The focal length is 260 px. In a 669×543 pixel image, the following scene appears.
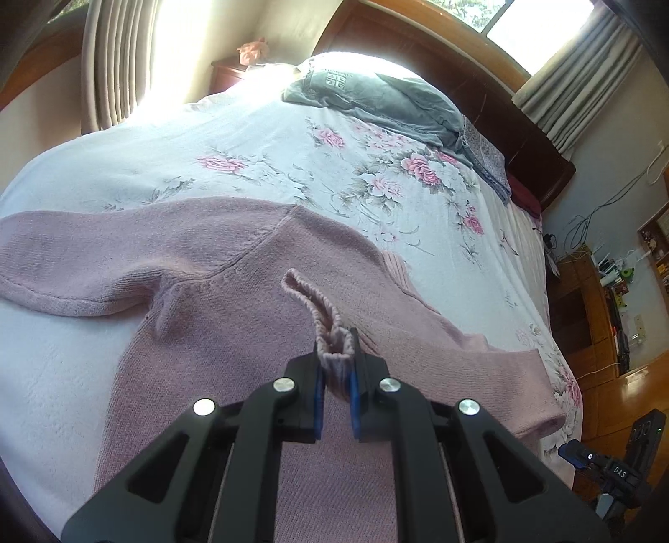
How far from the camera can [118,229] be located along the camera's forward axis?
0.201m

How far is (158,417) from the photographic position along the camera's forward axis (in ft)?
0.409

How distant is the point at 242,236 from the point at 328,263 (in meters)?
0.086

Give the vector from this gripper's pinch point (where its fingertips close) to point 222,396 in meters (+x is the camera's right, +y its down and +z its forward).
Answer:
(-0.081, 0.052, 0.025)

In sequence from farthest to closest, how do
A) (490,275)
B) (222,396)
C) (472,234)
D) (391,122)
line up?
(391,122) → (472,234) → (490,275) → (222,396)

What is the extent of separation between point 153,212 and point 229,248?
4.41 inches

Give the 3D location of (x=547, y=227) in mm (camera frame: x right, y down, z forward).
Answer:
(1674, -370, 1510)

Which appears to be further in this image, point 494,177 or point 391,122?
point 494,177

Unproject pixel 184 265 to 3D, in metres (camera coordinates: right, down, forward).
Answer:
(-0.124, -0.007, 0.184)

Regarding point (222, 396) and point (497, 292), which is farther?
point (497, 292)

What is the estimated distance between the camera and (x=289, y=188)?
0.438m

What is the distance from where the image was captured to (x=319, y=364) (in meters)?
0.095

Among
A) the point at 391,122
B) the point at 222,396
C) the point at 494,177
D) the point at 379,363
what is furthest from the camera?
the point at 494,177

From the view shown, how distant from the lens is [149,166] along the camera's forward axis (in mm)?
298

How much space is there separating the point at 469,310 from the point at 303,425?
51.7 cm

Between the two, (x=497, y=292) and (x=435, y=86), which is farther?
(x=435, y=86)

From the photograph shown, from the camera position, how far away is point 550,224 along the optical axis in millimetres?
1480

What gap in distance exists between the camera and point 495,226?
83.4 centimetres

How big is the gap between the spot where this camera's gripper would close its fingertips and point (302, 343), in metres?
0.075

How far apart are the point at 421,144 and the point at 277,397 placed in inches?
39.76

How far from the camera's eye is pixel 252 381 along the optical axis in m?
0.169

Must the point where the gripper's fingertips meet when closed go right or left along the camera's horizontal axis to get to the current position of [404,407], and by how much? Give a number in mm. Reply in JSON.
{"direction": "right", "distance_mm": 20}

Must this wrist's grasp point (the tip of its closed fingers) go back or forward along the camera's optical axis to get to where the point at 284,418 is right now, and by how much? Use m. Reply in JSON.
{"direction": "back", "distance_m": 0.063}

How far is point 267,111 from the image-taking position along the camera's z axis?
0.622 metres

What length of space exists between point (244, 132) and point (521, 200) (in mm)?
1409

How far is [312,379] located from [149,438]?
14.4 centimetres

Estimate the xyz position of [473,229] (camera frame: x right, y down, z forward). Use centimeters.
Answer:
(43.7, -14.1, 72.8)
